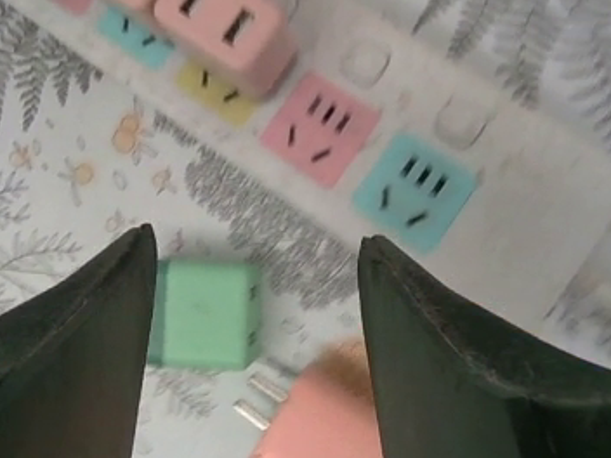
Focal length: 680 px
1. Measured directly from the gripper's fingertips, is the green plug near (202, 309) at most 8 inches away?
Yes.
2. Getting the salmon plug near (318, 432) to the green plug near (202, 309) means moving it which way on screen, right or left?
Left.
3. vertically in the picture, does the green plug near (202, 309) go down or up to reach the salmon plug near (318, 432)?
Down.
